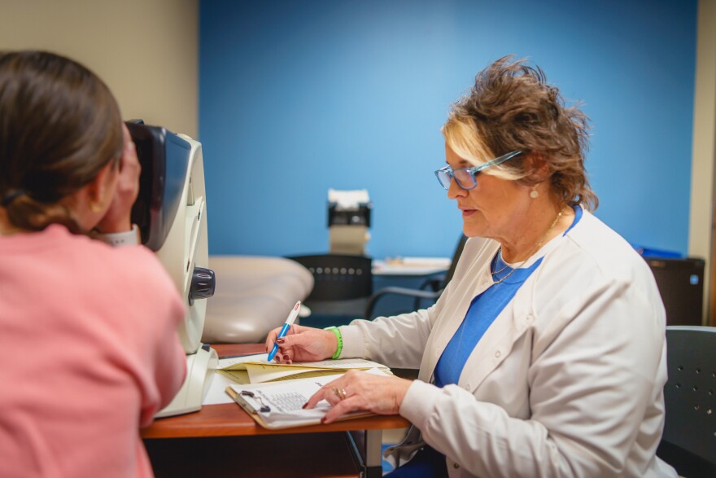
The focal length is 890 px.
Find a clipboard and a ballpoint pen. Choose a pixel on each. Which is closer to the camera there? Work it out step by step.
Clipboard: pixel (291, 395), depth ≈ 158.4 cm
Ballpoint pen: pixel (285, 328), depth ≈ 178.3 cm
Comparison: 158.4 < 178.3
Closer: clipboard
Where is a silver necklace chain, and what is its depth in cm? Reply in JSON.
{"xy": [529, 255], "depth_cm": 174.7}
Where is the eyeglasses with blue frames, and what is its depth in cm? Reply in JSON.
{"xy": [469, 173], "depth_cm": 170.8}
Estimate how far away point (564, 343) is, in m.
1.49
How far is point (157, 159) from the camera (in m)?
1.43
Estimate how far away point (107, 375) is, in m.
1.17
